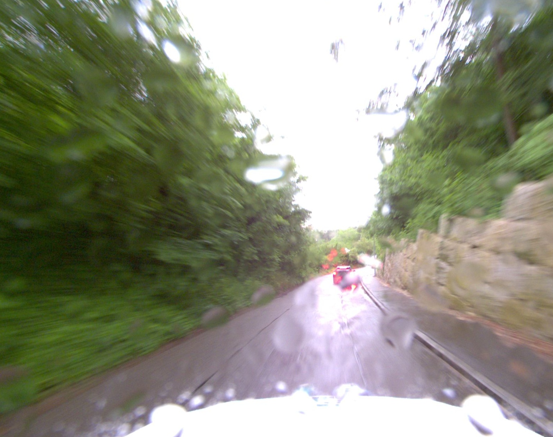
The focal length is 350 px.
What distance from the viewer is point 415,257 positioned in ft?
45.5

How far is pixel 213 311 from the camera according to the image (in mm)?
9605

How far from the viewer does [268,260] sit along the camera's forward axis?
17.9 metres

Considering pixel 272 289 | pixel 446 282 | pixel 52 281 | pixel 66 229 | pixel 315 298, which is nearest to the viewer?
pixel 52 281

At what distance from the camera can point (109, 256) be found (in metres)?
8.19

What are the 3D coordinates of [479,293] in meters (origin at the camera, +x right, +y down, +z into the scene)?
(4.79, 1.71, 7.48)

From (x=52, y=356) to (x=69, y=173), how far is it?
4645mm

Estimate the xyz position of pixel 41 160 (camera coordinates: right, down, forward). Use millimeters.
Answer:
(-3461, -809, 5922)

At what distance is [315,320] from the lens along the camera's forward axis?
942 centimetres

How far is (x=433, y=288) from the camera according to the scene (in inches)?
430

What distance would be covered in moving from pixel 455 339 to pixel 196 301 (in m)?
5.80

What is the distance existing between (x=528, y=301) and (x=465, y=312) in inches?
107

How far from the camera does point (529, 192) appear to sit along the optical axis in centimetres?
592

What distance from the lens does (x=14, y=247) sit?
19.0ft

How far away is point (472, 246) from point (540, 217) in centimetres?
284

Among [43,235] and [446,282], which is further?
[446,282]

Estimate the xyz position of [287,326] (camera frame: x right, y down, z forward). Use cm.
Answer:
(31, 272, 862)

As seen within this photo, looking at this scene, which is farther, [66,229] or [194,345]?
[66,229]

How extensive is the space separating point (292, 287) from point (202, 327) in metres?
15.9

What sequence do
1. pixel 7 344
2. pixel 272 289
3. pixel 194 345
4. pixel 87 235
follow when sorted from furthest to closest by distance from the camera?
pixel 272 289
pixel 87 235
pixel 194 345
pixel 7 344

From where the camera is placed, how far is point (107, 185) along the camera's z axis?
9200 mm

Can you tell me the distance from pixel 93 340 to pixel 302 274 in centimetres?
2499

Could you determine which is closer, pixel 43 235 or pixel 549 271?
pixel 549 271
